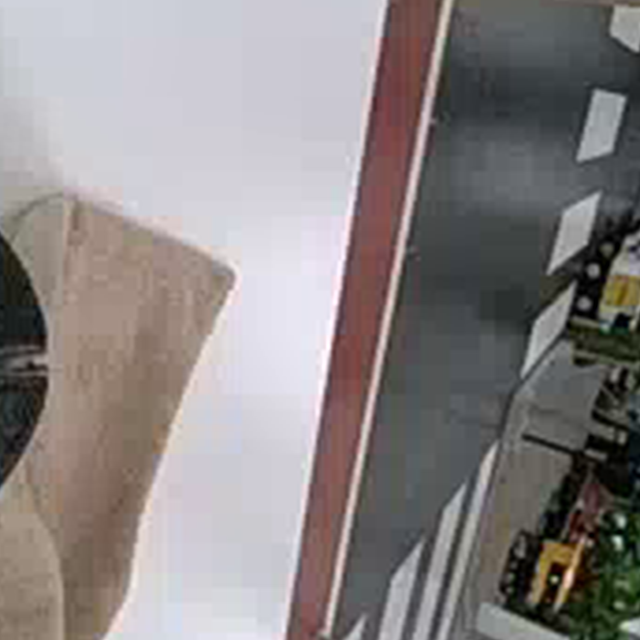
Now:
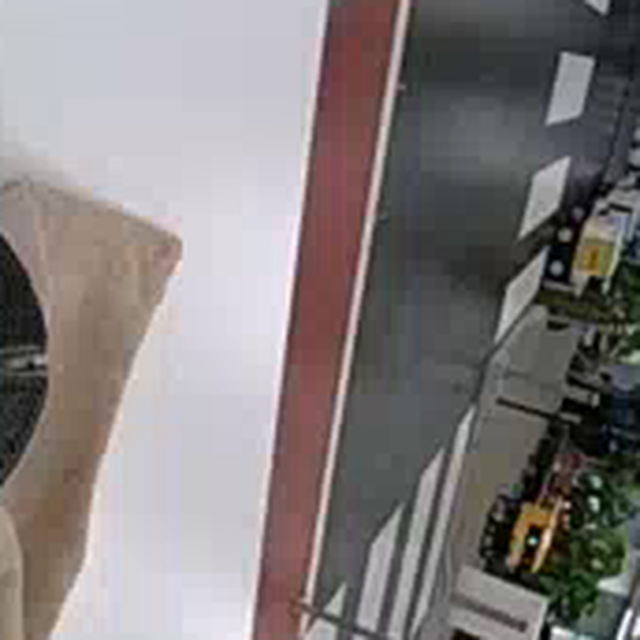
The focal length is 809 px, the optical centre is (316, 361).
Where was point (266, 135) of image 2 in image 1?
[318, 170]
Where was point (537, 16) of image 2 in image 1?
[569, 54]
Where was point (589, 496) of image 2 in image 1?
[613, 535]
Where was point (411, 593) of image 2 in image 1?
[429, 629]
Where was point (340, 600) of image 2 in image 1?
[359, 633]
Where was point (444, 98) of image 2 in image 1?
[476, 133]
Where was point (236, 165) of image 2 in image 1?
[289, 199]
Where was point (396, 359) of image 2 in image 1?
[422, 390]
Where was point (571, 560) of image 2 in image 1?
[593, 599]
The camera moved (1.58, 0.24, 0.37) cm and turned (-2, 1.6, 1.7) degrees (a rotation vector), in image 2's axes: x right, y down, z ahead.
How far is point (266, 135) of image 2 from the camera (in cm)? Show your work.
Match in image 1: (318, 170)
Lens distortion: small
With the camera's turn undone = (318, 170) rotated by (2, -1.6, -1.7) degrees = (289, 140)
Disparity in x = 289 − 266 = 23 px
Pixels from centre = 289 − 316 = -27 px
Depth = (focal length × move right − pixels from centre × move ahead) ÷ disparity = (809 × 1.58 − (-27) × 0.37) ÷ 23 = (1278.22 − (-9.99)) ÷ 23 = 1288.21 ÷ 23 = 56.0 cm
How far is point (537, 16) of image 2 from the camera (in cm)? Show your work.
Match in image 1: (569, 54)
Lens distortion: small
With the camera's turn undone = (569, 54) rotated by (2, -1.6, -1.7) degrees = (538, 17)
Disparity in x = 538 − 537 = 1 px, too small to triangulate
Depth by eye ≈ 505.6 cm
